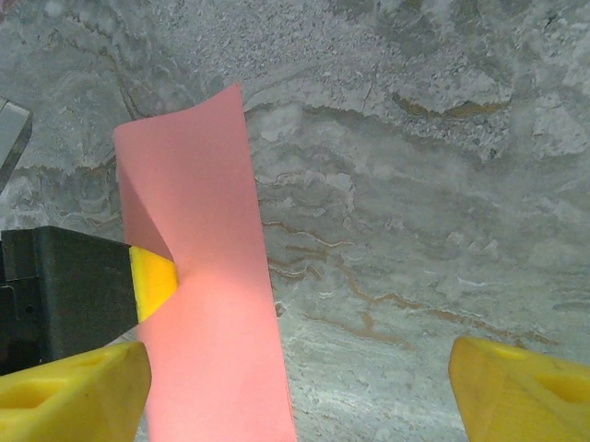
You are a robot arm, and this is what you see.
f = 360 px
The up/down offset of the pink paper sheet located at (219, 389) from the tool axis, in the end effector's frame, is 8.1cm down.
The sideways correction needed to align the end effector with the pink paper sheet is 3.9cm to the left.
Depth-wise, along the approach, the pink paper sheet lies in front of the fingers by 5.7cm.
